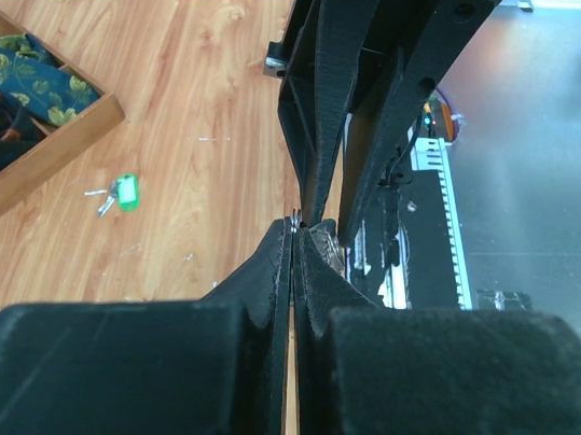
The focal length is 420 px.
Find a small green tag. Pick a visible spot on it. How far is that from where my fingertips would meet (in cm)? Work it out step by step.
Where the fingertips would meet: pixel (291, 232), depth ~ 14.9 cm
Small green tag: pixel (127, 182), depth ~ 49.8 cm
Ahead = object depth - fingertip depth = 49.8 - 14.9 = 34.9 cm
Right of the fingertips ~ -19.6 cm
Down from the fingertips ~ -1.6 cm
Total distance = sqrt(ahead**2 + right**2 + down**2) = sqrt(34.9**2 + (-19.6)**2 + (-1.6)**2) = 40.1 cm
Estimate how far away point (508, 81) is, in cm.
60.2
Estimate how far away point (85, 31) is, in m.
0.639
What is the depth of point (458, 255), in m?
0.465
